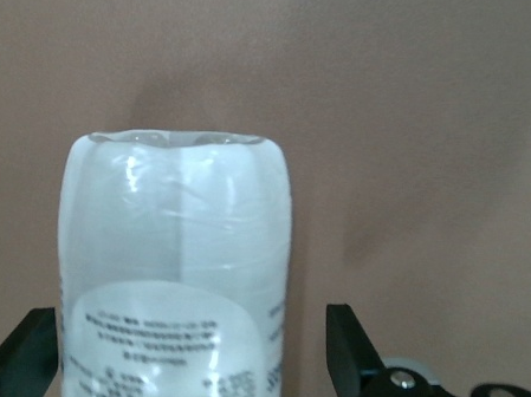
how much do we translate the arm in the plane perpendicular to the gripper's axis to target the can seen at <176, 228>
(in millimetres) Positive means right and up. Answer: [-2, 41]
